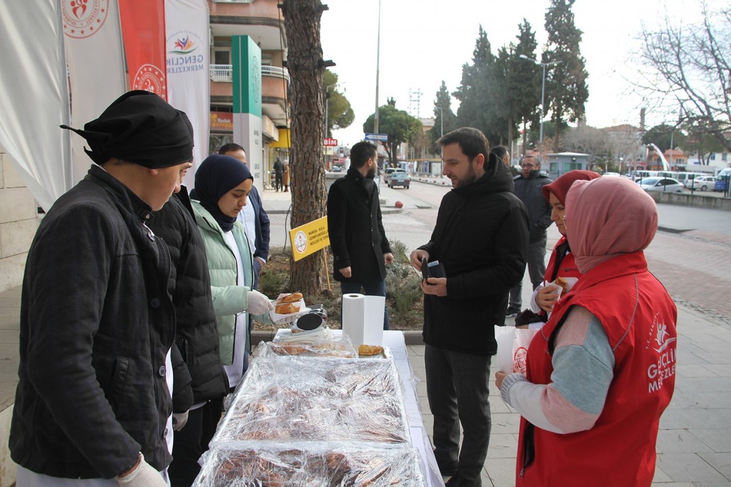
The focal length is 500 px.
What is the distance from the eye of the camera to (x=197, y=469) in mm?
2305

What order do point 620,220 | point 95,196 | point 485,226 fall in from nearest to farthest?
point 95,196 → point 620,220 → point 485,226

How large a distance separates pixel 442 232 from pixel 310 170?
12.6 feet

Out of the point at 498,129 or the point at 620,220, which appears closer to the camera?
the point at 620,220

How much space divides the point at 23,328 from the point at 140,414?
0.37 metres

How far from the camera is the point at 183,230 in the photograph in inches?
74.7

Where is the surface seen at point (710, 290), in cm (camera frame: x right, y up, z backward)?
(594, -81, -859)

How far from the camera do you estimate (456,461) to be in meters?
2.98

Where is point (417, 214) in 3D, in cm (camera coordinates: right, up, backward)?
(213, 118, -2061)

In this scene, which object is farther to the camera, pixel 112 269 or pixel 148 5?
pixel 148 5

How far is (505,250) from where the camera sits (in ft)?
8.71

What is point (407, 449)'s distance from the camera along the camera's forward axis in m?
1.65

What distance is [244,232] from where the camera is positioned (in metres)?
2.88

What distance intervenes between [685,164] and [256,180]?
3512 inches

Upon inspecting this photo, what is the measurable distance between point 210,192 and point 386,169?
65.9 metres

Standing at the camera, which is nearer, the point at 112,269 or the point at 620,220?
the point at 112,269

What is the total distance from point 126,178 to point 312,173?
5172mm

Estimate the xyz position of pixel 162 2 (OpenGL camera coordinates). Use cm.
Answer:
(-167, 198, -411)

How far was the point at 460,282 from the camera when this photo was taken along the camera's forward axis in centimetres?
265

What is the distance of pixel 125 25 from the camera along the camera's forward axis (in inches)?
160

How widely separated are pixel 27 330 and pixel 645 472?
188cm

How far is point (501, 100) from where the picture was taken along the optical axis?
5044cm

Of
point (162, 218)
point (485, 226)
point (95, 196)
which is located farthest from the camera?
point (485, 226)
